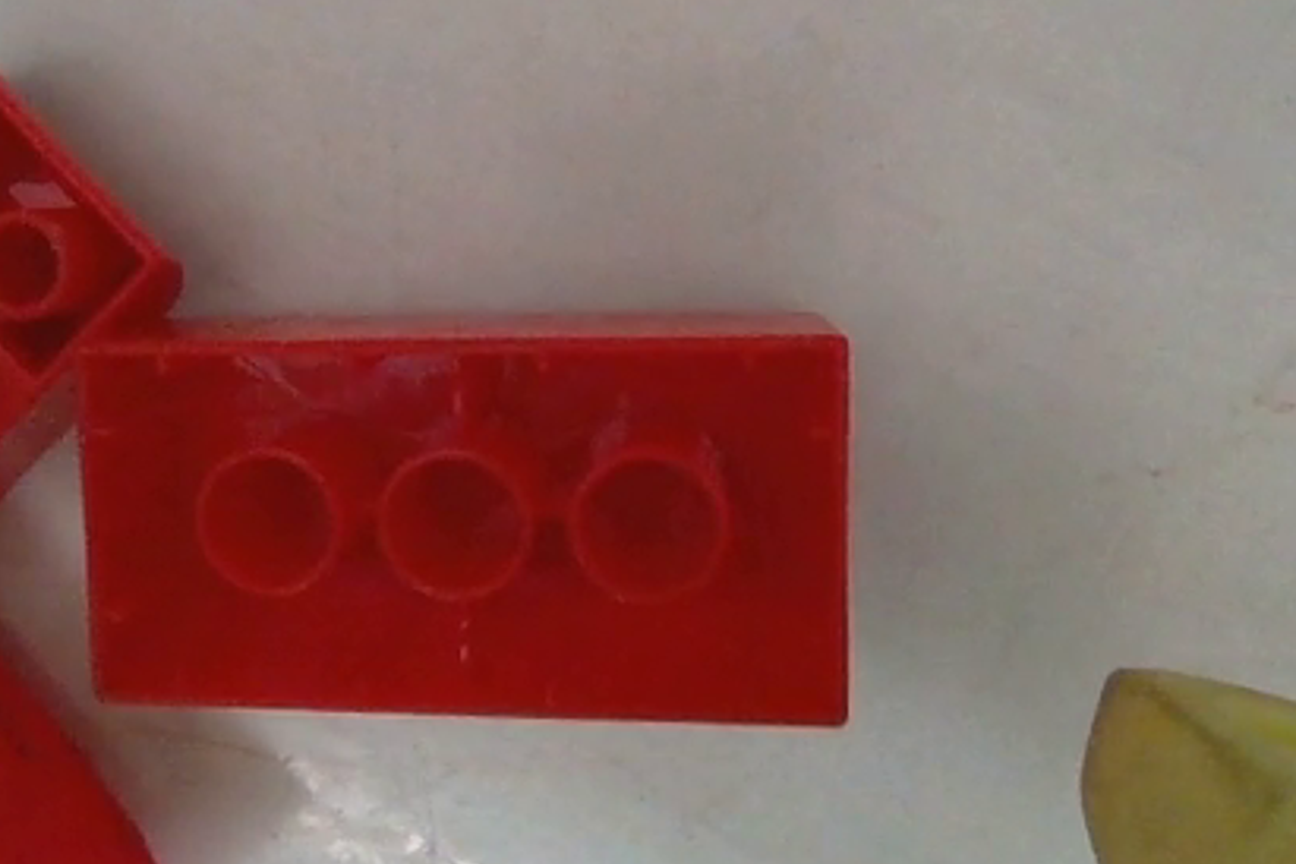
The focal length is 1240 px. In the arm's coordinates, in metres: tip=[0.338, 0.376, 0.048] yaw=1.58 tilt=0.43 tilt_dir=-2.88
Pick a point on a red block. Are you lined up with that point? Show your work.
Red block: pixel (461, 518)
Going straight down, the gripper lands at: (537, 683)
Error right in the image ≈ -0.006 m
Error up in the image ≈ 0.013 m
Image right, in the arm's axes = (cos(yaw), sin(yaw)) = (cos(1.58), sin(1.58)) = (-0.009, 1.000)
Image up, in the arm's axes = (-sin(yaw), cos(yaw)) = (-1.000, -0.009)
Move = error right × image right + error up × image up = -0.006 × (-0.009, 1.000) + 0.013 × (-1.000, -0.009) = (-0.013, -0.006) m
Target = tip + move = (0.338, 0.376) + (-0.013, -0.006) = (0.325, 0.370) m
Length of the move = √((-0.013)² + (-0.006)²) = 0.014 m
Lined up (within 0.02 m)? 0.014 < 0.02, so yes
